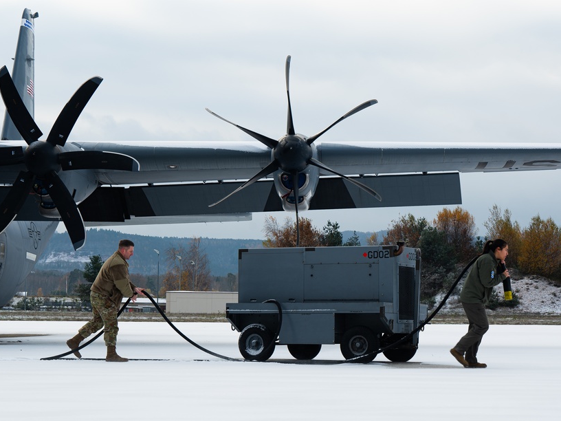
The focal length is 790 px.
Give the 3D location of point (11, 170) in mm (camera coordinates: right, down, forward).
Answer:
(-6282, -923, 18206)

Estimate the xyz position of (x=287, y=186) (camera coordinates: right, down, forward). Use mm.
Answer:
(156, -515, 17089)

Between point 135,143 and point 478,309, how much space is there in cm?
974

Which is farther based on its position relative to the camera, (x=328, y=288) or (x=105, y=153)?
(x=105, y=153)

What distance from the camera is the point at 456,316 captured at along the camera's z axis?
62.1 m

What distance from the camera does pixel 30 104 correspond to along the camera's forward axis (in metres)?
24.2

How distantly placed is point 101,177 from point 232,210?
11.3ft

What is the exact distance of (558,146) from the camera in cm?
1852

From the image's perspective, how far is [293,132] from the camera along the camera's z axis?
55.9ft

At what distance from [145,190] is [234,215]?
8.57 ft

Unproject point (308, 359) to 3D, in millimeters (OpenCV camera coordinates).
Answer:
(479, 2563, 13573)

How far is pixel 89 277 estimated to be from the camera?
7831cm

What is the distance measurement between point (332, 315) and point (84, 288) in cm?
7015

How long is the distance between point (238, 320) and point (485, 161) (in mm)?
8446

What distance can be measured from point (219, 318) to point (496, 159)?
37.1m

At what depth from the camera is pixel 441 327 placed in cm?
3613

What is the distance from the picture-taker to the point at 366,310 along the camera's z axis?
12316mm

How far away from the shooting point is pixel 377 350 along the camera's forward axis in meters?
12.2

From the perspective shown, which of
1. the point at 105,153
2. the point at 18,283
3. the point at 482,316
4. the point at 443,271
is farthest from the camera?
the point at 443,271

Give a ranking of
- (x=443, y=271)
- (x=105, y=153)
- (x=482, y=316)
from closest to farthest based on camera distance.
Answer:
(x=482, y=316) → (x=105, y=153) → (x=443, y=271)

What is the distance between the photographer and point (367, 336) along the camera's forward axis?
12.4 meters

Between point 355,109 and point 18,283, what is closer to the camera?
point 355,109

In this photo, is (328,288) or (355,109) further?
(355,109)
